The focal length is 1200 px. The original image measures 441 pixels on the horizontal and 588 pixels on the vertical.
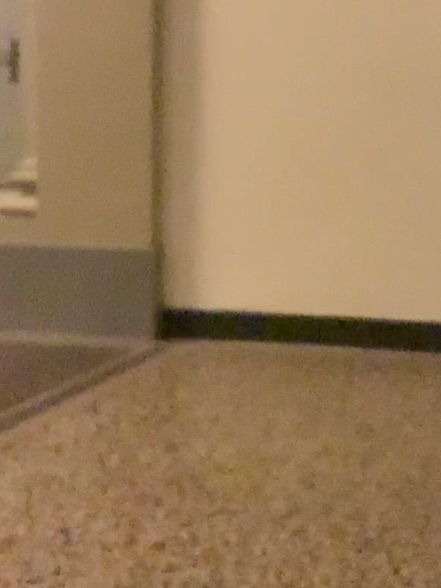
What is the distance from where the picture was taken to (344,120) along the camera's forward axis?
139 inches

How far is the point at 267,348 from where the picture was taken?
3.53m

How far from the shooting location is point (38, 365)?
3303 millimetres

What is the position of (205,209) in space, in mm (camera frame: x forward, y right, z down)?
(3699, -45, -261)

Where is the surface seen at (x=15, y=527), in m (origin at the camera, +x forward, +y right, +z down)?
(2.05, -0.33, 0.38)

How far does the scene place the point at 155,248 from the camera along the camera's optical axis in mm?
3786

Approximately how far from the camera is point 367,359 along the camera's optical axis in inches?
133

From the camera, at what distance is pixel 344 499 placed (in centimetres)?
219

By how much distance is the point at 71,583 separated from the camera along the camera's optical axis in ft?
5.97

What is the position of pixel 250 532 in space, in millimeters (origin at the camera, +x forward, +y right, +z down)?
(2024, 51, 391)

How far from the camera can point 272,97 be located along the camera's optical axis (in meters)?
3.59

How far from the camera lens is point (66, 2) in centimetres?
364
